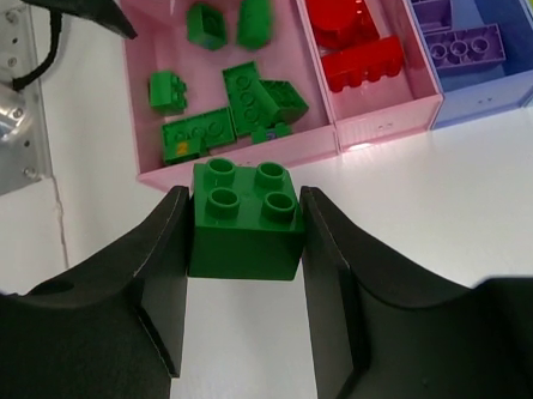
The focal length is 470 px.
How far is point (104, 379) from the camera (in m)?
0.060
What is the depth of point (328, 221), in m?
0.112
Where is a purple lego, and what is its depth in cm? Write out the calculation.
Position in the image: (471, 50)
Edges: (463, 30), (468, 72)
Apparent span = sqrt((468 - 463)^2 + (72 - 30)^2) = 42 px
Real span ≈ 3.5 cm
Depth = focal length * real span / apparent span = 470 * 3.5 / 42 = 39.2 cm
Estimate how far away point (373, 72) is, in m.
0.385
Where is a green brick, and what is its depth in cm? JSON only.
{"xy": [248, 224], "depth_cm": 12.5}
